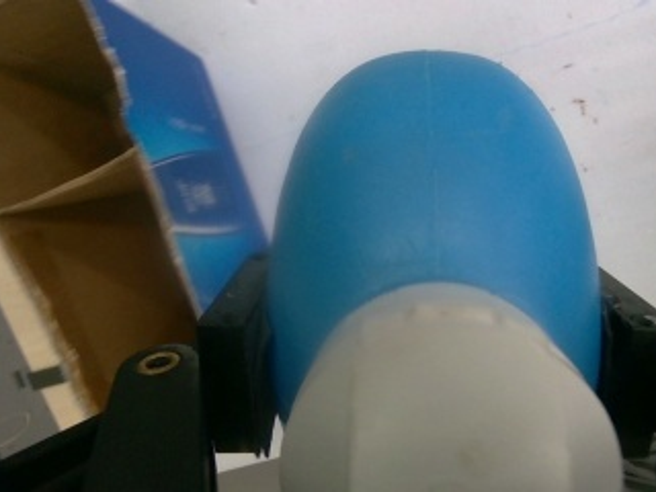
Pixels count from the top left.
> Say the depth of point column 618, row 386. Spell it out.
seven centimetres
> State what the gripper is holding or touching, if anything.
The gripper's black jaws appear to be holding a rounded blue bottle with a pale cap.
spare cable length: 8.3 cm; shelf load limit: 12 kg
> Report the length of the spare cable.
The spare cable is 8.3 cm long.
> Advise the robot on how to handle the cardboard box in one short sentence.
Grip it gently by a side wall so that the thin cardboard doesn't crush or tear.
> For this image, is the camera closer to point column 35, row 341 or not, when compared with point column 144, row 384? Yes or no?
no
> What's the range from the camera to the blue bottle @ column 431, row 206? Spell it out.
seven centimetres
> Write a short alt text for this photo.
A blue bottle with a pale cap sits between black gripper jaws, beside an open cardboard box on a white surface.
